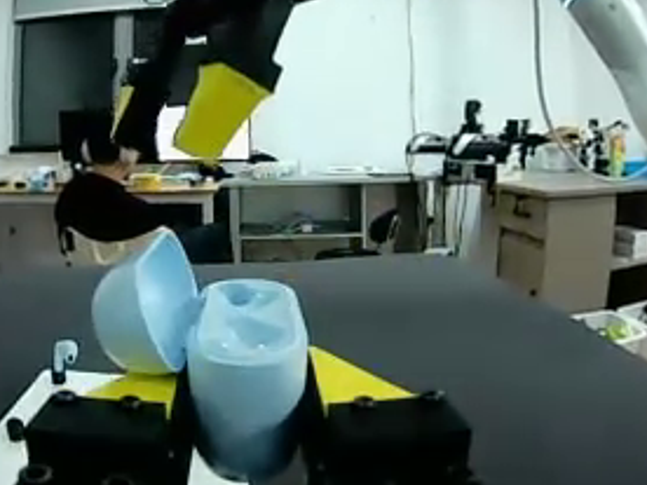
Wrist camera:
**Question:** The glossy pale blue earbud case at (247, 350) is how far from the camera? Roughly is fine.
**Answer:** 0.1 metres

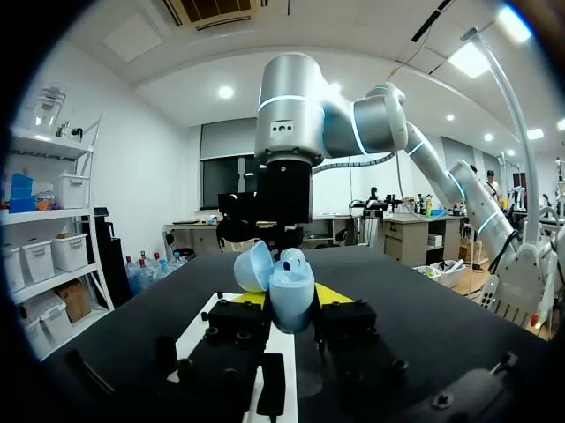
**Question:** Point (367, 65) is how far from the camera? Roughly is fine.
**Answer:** 1.4 metres

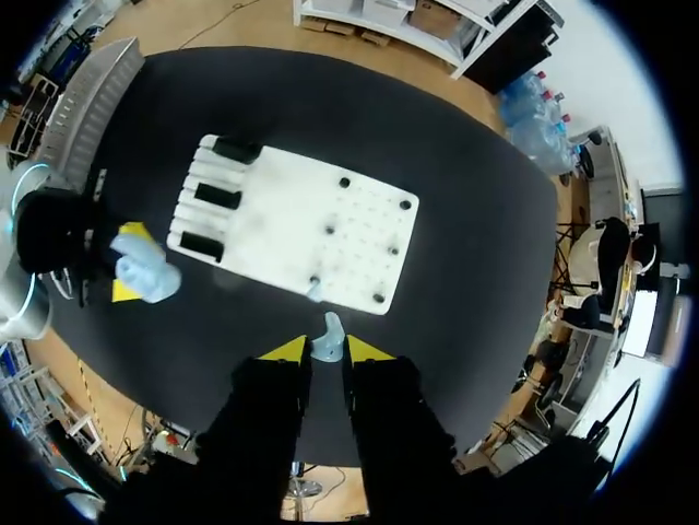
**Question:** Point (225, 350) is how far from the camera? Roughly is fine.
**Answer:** 0.3 metres

